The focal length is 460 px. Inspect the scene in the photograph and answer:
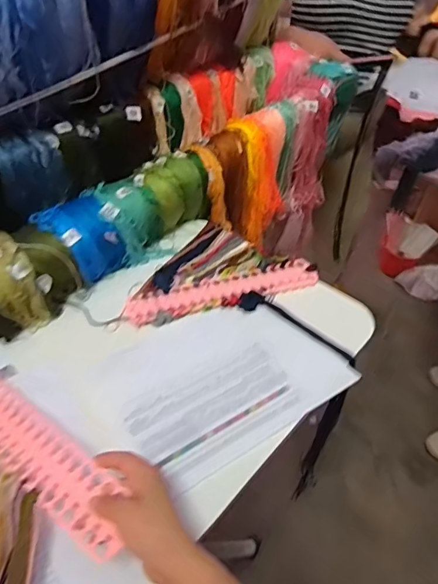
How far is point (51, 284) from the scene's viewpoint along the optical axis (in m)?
0.625

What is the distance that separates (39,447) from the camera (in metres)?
0.471

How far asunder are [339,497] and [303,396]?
1089 millimetres

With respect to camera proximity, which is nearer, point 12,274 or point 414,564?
point 12,274

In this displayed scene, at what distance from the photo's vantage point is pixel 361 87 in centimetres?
120.6

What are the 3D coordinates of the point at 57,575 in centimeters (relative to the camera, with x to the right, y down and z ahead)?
(-15.1, 26.4, 42.9)

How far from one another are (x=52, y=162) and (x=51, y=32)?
19.1cm

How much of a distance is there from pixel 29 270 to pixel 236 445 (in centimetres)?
35.2

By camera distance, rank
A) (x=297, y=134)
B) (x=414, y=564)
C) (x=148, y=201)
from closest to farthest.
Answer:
(x=148, y=201) < (x=297, y=134) < (x=414, y=564)

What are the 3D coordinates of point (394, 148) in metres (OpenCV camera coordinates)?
(0.598, -0.486, 1.567)

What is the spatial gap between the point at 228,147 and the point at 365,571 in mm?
1327

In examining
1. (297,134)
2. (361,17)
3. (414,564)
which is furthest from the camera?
(414,564)

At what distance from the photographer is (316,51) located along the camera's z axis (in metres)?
1.024

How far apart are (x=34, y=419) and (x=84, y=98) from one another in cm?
53.7

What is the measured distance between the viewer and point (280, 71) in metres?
1.031

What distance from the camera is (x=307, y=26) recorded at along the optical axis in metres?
1.090

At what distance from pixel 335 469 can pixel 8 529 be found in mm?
1266

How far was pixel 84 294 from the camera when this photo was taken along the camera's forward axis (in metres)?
0.694

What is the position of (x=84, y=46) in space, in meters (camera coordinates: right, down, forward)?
(-0.206, -0.377, 0.708)

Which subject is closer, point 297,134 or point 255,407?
point 255,407

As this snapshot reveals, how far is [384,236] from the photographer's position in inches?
80.10

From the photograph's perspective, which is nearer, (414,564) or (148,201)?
(148,201)

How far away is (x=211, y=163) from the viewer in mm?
792
